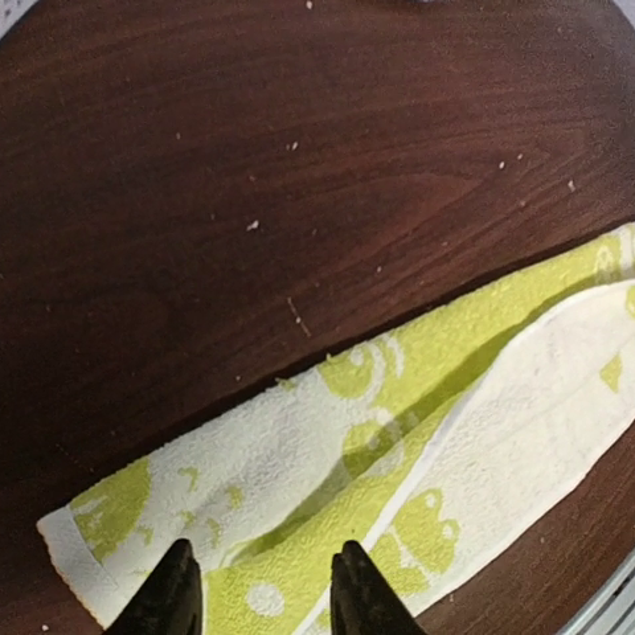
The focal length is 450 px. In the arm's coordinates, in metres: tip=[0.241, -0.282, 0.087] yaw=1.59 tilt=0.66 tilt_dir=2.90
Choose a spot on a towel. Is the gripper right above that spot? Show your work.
Towel: at (425, 443)
Spot straight below the gripper: (228, 509)
Gap right in the picture: about 0.082 m
Gap up in the picture: about 0.023 m
Picture right, in the arm's axes = (cos(yaw), sin(yaw)) = (cos(1.59), sin(1.59)) = (-0.019, 1.000)
Picture up, in the arm's axes = (-sin(yaw), cos(yaw)) = (-1.000, -0.019)
Move = gap right * picture right + gap up * picture up = 0.082 * (-0.019, 1.000) + 0.023 * (-1.000, -0.019) = (-0.025, 0.082) m
New position = tip + move = (0.241, -0.282) + (-0.025, 0.082) = (0.216, -0.200) m
Length of the move = sqrt((-0.025)^2 + 0.082^2) = 0.086 m
Lined up (within 0.02 m)? 0.086 >= 0.02, so no
